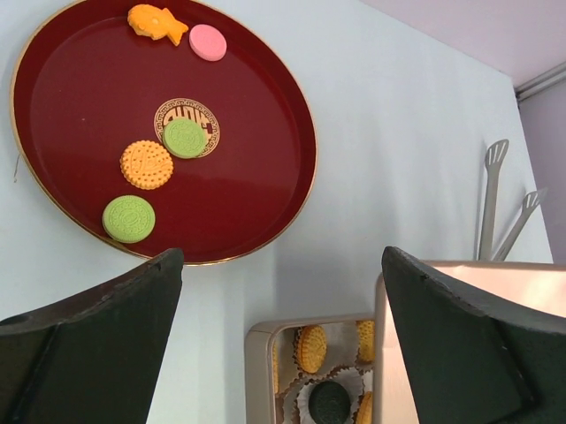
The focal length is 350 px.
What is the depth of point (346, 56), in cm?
52.8
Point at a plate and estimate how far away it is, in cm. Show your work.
Position in the image: (99, 87)
Endpoints: (14, 132), (314, 132)
Size in the image = 314 − 14 = 300 px
Physical size ≈ 29.7 cm
Depth = focal length × physical size / size in the image = 350 × 29.7 / 300 = 34.6 cm
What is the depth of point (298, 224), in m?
0.411
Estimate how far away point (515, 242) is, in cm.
61.9
